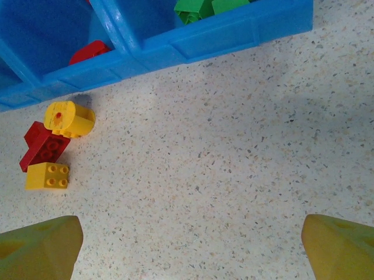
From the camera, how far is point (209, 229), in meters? Around 0.203 meters
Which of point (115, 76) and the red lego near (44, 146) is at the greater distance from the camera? The red lego near (44, 146)
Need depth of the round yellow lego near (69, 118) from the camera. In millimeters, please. Around 279 millimeters
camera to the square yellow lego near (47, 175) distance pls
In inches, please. Around 10.9 inches
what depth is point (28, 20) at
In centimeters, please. Around 27.0 centimeters
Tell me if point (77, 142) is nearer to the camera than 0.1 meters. No
